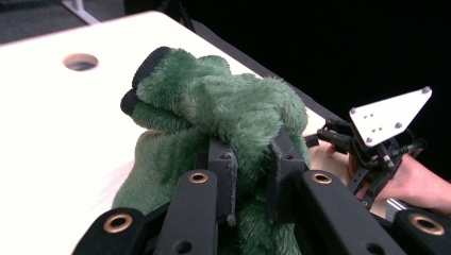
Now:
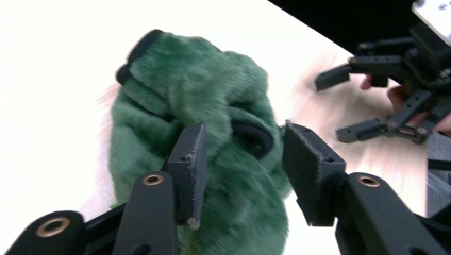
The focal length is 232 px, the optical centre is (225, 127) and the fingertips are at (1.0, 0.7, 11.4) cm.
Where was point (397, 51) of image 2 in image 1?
[349, 132]
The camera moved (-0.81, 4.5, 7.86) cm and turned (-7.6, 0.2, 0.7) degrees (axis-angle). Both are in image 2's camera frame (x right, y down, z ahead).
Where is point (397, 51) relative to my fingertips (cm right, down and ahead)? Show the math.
Same point in image 1: (349, 132)
Lens distortion: small
Corrected for the turn = (349, 132) rotated by (7.6, -0.2, -0.7) degrees = (349, 100)
Parallax in y = 100 − 51 = 49 px
Pixels from centre = 100 − 127 = -27 px
Depth = (focal length × move down − pixels from centre × move ahead) ÷ parallax = (232 × 4.5 − (-27) × 7.86) ÷ 49 = (1044 − (-212.22)) ÷ 49 = 1256.22 ÷ 49 = 25.6 cm
Right of the camera ≈ 19.2 cm
Down from the camera ≈ -8.5 cm
From the fingertips = (right, down, depth) − fingertips = (19.2, -8.5, 25.6) − (1.0, 0.7, 11.4) = (18.2, -9.2, 14.2) cm
If I closed now, would that point be between the fingertips? no
